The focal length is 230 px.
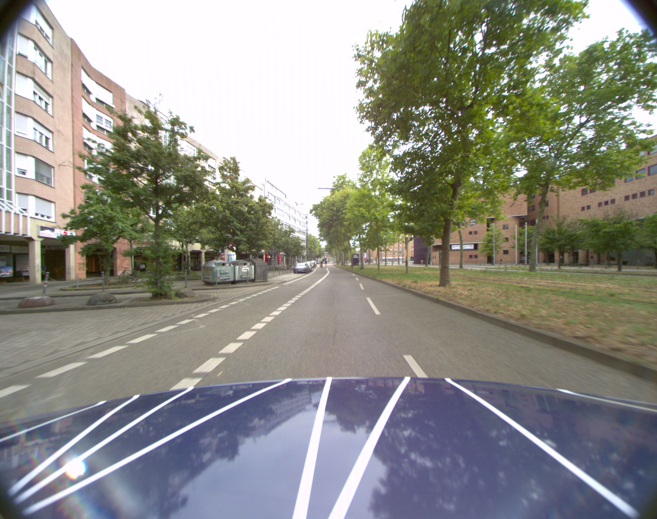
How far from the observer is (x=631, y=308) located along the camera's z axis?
674 cm

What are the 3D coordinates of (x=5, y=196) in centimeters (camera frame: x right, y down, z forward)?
(-2024, -410, 1442)

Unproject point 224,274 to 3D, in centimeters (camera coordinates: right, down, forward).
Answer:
(-676, 80, 1481)

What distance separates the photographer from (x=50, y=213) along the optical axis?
57.2 ft

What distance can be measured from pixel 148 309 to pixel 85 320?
5.35 ft

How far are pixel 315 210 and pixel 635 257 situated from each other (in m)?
53.1

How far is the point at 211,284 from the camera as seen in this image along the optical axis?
1438cm

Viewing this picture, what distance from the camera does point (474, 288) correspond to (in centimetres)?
1111

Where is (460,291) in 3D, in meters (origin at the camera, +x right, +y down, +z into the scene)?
(5.86, 1.32, 10.36)

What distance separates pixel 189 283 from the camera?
695 inches

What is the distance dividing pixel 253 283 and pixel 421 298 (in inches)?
470

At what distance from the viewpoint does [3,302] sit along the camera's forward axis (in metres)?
9.91

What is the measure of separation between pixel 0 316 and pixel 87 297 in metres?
4.16

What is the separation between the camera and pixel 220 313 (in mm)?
8109

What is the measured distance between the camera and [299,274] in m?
29.2

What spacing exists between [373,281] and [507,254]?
6388cm

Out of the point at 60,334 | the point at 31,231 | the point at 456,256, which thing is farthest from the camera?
the point at 456,256

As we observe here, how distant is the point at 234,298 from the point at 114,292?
7338 millimetres

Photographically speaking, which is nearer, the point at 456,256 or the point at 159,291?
the point at 159,291

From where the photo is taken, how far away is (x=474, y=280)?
16.4 metres

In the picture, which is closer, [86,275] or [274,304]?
[274,304]

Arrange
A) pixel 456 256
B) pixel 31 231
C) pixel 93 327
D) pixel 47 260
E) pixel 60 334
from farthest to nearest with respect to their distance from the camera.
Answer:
pixel 456 256 → pixel 47 260 → pixel 31 231 → pixel 93 327 → pixel 60 334
